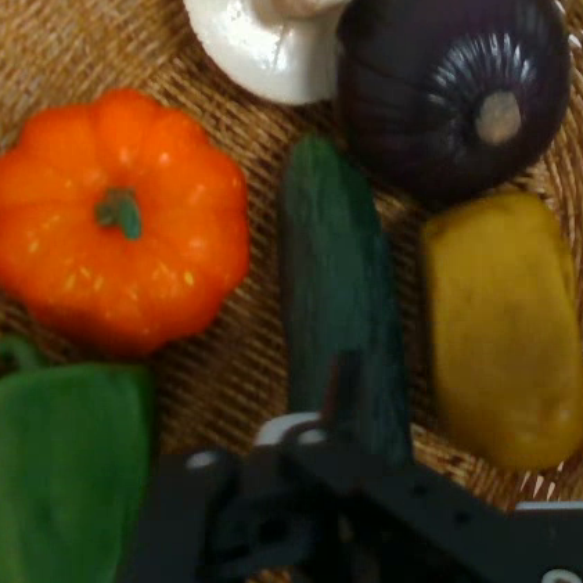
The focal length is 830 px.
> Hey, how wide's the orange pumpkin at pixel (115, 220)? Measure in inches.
3.1 inches.
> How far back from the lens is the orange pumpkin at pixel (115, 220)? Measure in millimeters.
251 millimeters.
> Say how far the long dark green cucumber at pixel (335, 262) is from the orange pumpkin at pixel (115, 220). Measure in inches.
2.7 inches.
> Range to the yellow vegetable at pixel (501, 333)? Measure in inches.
10.6 inches.
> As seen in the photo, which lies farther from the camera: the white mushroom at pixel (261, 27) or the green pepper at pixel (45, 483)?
The white mushroom.
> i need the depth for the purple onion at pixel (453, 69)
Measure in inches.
10.2 inches.
